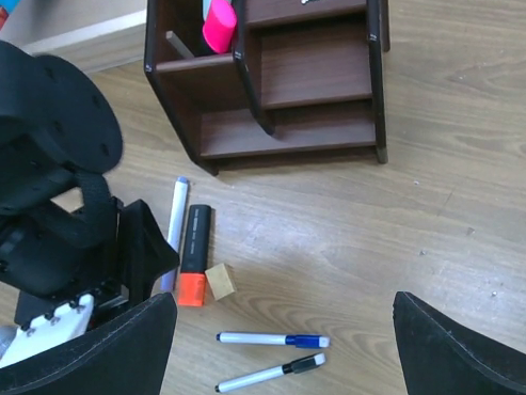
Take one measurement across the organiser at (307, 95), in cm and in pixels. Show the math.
True size ≈ 18.6 cm
Opposite edges: (149, 82), (382, 82)
Size in the image = 382 − 149 = 233 px
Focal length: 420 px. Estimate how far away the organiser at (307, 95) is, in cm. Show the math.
Depth = focal length × true size / size in the image = 420 × 18.6 / 233 = 33.5 cm
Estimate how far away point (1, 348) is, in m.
0.445
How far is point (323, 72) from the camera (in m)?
0.344
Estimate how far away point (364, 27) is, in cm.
33.8
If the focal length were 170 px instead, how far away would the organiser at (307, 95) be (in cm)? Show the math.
Depth = focal length × true size / size in the image = 170 × 18.6 / 233 = 13.6 cm
